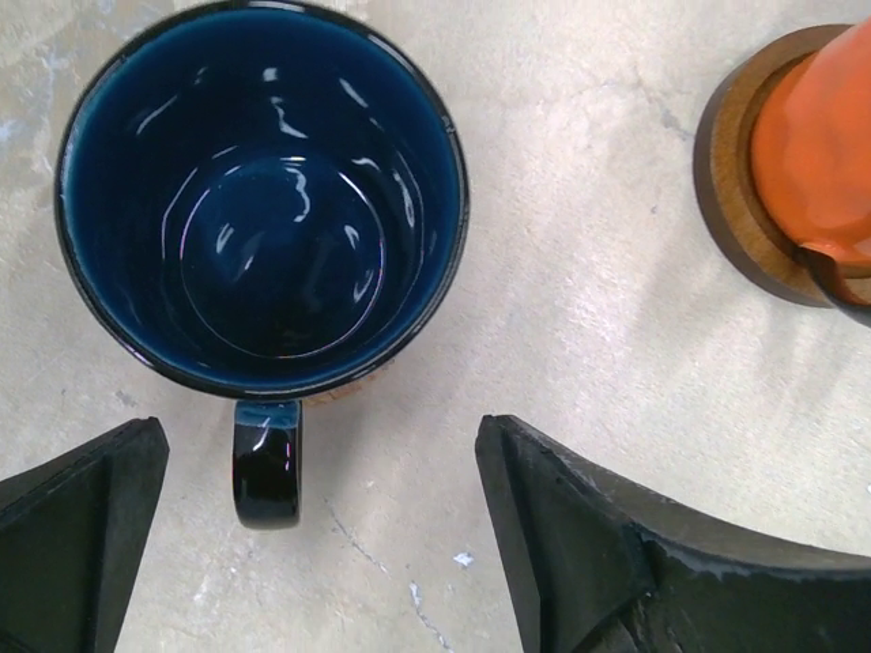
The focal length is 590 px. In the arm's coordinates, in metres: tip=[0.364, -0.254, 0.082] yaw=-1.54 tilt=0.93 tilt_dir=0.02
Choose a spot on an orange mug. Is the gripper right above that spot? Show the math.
Orange mug: pixel (836, 136)
Going straight down, the gripper lands at: (328, 419)
Gap right in the picture ≈ 0.160 m
Gap up in the picture ≈ 0.090 m
Picture right, in the arm's axes = (cos(yaw), sin(yaw)) = (cos(-1.54), sin(-1.54)) = (0.031, -1.000)
Picture up, in the arm's axes = (-sin(yaw), cos(yaw)) = (1.000, 0.031)
Move = gap right · picture right + gap up · picture up = 0.160 · (0.031, -1.000) + 0.090 · (1.000, 0.031) = (0.095, -0.157) m
Target = tip + move = (0.364, -0.254) + (0.095, -0.157) = (0.459, -0.411) m
Distance to move = √(0.095² + (-0.157)²) = 0.184 m
Lined up (within 0.02 m)? 0.184 ≥ 0.02, so no
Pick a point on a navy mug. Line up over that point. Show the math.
Navy mug: pixel (263, 210)
Going straight down, the gripper lands at: (328, 419)
Gap right in the picture ≈ -0.020 m
Gap up in the picture ≈ 0.065 m
Picture right, in the arm's axes = (cos(yaw), sin(yaw)) = (cos(-1.54), sin(-1.54)) = (0.031, -1.000)
Picture up, in the arm's axes = (-sin(yaw), cos(yaw)) = (1.000, 0.031)
Move = gap right · picture right + gap up · picture up = -0.020 · (0.031, -1.000) + 0.065 · (1.000, 0.031) = (0.064, 0.022) m
Target = tip + move = (0.364, -0.254) + (0.064, 0.022) = (0.428, -0.232) m
Distance to move = √(0.064² + 0.022²) = 0.068 m
Lined up to begin with (within 0.02 m)? 0.068 ≥ 0.02, so no
